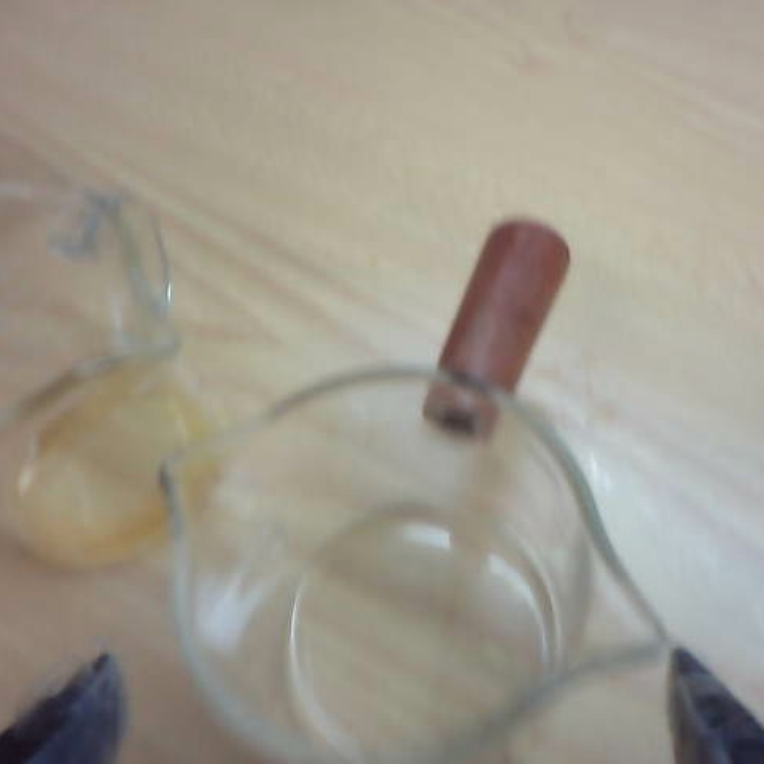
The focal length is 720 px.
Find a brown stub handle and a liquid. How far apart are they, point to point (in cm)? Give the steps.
Brown stub handle: at (522, 263), depth ~ 14.0 cm
Liquid: at (88, 494), depth ~ 16.5 cm
Gap in the image plane ~ 10.8 cm
Depth gap = 16.5 - 14.0 = 2.5 cm
Straight-line distance = sqrt(gap in the image plane**2 + depth gap**2) = sqrt(10.8**2 + 2.5**2) = 11.1 cm
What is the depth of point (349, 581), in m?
0.154
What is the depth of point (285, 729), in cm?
13.9
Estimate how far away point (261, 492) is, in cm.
16.5
